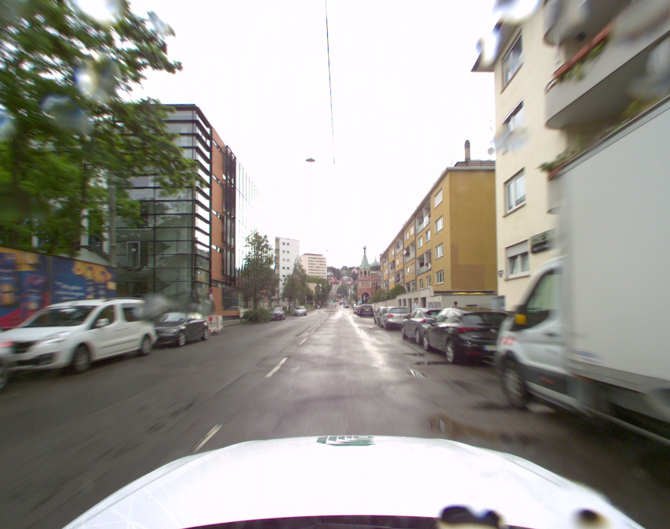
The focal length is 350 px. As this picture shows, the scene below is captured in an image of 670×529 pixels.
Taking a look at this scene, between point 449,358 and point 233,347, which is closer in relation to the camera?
point 449,358

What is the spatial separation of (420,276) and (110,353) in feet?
137

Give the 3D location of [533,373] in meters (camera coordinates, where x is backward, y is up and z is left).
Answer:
(-4.49, -1.44, -2.66)

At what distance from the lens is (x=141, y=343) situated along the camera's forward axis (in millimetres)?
10526

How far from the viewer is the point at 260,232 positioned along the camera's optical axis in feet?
111

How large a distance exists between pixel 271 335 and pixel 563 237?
47.4 ft

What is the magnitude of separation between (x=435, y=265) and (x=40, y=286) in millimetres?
33900

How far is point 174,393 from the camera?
569 centimetres

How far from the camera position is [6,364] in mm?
6270

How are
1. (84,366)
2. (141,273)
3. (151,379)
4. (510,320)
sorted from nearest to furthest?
(510,320), (151,379), (84,366), (141,273)

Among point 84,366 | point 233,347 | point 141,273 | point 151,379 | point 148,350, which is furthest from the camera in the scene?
point 141,273

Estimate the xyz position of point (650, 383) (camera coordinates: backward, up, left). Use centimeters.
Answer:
(-266, -94, -253)

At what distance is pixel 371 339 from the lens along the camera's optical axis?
14.6 m

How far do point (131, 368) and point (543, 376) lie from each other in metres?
8.60

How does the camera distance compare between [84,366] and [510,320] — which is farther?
[84,366]

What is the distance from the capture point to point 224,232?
121ft

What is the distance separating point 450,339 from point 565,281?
536 cm

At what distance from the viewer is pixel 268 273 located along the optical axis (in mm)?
32509

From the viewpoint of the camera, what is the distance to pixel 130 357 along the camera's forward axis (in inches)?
391

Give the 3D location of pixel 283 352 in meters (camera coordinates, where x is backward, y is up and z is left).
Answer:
(-10.61, -2.69, 1.60)

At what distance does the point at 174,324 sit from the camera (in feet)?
42.0

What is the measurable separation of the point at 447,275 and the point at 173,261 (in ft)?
83.3

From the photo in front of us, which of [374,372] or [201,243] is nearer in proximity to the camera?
[374,372]
